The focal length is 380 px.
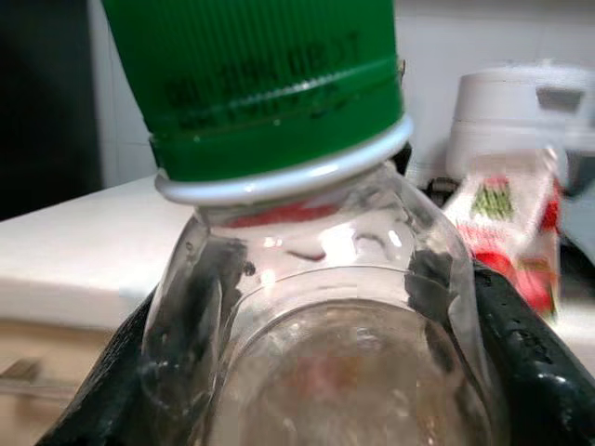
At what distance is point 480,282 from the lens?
73 mm

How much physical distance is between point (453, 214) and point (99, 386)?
26.8 centimetres

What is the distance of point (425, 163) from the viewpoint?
80.0 centimetres

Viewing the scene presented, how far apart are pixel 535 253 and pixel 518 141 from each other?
0.346m

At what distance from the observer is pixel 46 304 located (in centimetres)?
29.2

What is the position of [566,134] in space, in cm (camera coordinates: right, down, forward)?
(37.1, -11.5, 51.3)

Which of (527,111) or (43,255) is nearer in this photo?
(43,255)

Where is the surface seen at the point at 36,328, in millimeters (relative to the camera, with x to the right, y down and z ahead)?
(-214, 91, 309)

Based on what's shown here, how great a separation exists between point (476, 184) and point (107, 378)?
283 millimetres

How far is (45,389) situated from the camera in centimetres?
32.6

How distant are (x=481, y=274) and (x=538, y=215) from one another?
0.715 ft

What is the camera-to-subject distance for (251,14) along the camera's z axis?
0.101m

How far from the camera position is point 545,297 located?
260mm

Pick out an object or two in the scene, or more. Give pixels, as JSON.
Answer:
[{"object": "green-capped clear bottle", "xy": [307, 280]}]

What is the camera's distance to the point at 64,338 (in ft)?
1.014

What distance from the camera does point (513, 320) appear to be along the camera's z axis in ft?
0.220

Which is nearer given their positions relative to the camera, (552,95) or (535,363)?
(535,363)

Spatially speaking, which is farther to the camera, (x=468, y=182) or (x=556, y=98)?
(x=556, y=98)
